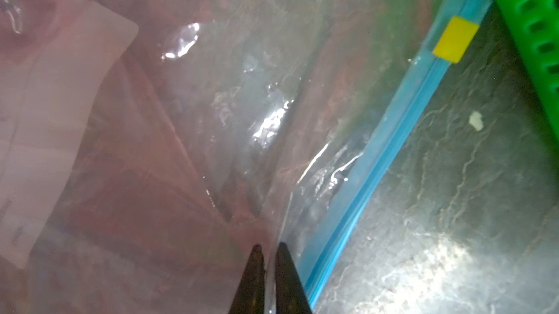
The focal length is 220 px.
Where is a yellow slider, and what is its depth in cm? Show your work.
Location: (454, 38)
Endpoints: (443, 32), (467, 46)
Apparent size = √((467 − 443)² + (46 − 32)²) = 28 px
Physical size ≈ 1.1 cm
Depth = focal length × physical size ÷ apparent size = 220 × 1.1 ÷ 28 = 8.6 cm
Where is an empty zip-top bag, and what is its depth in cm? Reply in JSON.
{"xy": [246, 85], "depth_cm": 10.8}
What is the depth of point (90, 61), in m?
0.118
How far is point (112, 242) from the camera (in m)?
0.115
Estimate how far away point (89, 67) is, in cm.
11.8
